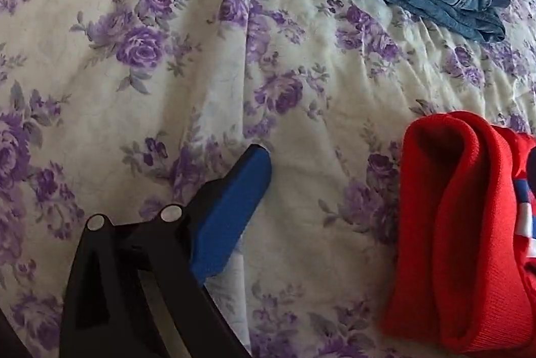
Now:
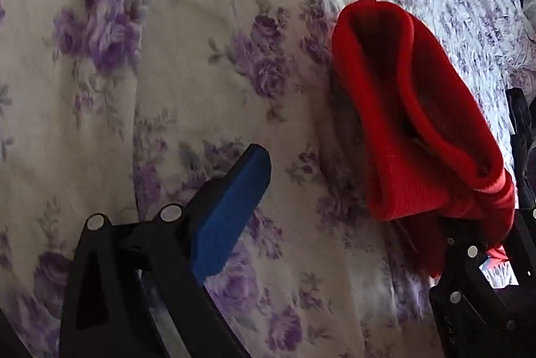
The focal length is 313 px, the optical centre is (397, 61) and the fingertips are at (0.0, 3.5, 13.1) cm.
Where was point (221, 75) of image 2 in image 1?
[338, 238]
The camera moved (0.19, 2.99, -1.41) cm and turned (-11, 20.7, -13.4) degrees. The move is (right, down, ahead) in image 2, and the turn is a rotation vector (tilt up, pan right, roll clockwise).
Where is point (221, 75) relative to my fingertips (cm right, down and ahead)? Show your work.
Same point in image 1: (338, 238)
Lens distortion: too large to triangulate
Estimated depth ≈ 11.2 cm
Right of the camera ≈ -7.1 cm
Down from the camera ≈ 0.5 cm
Offset = (right, down, depth) - fingertips = (-7.1, 0.5, 11.2) - (0.0, 3.5, 13.1) = (-7.1, -3.0, -1.9) cm
Would closing now pinch that exact spot? no
